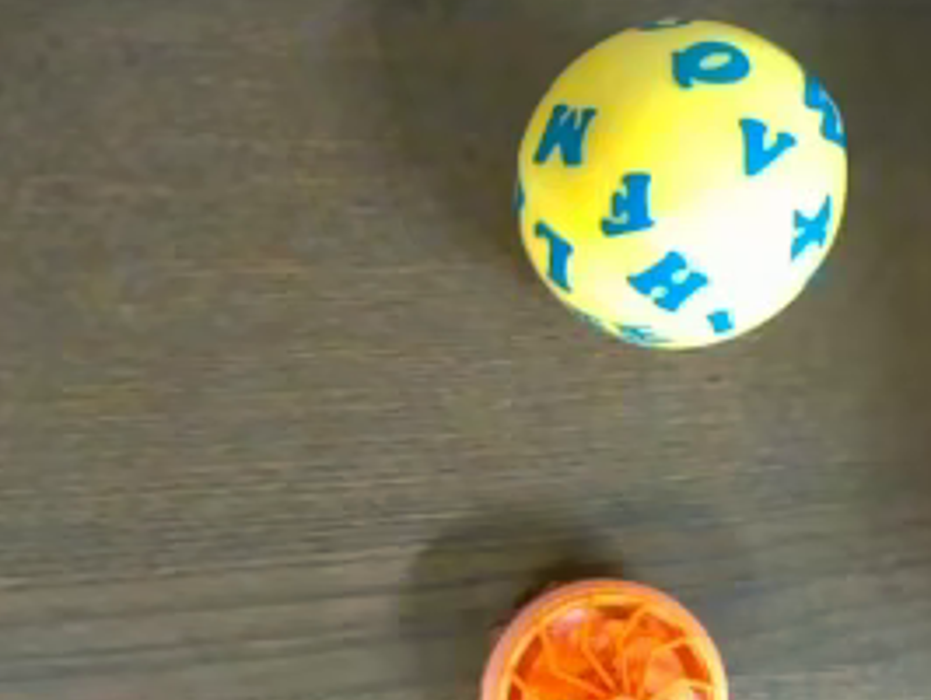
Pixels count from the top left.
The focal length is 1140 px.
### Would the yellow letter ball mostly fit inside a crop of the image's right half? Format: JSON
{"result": "yes"}

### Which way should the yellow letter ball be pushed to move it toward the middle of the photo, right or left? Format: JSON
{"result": "left"}

